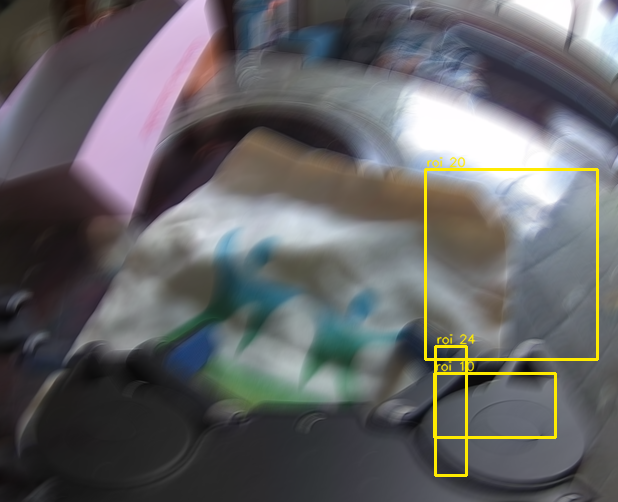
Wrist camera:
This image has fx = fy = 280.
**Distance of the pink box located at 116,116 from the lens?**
~158 millimetres.

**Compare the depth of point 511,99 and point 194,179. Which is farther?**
Point 511,99.

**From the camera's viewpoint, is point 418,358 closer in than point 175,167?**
Yes.

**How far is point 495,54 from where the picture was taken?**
~1131 millimetres.

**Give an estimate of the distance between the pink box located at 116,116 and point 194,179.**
~97 millimetres.

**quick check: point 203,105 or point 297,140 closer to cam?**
Point 297,140.

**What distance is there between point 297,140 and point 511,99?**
~1774 millimetres.

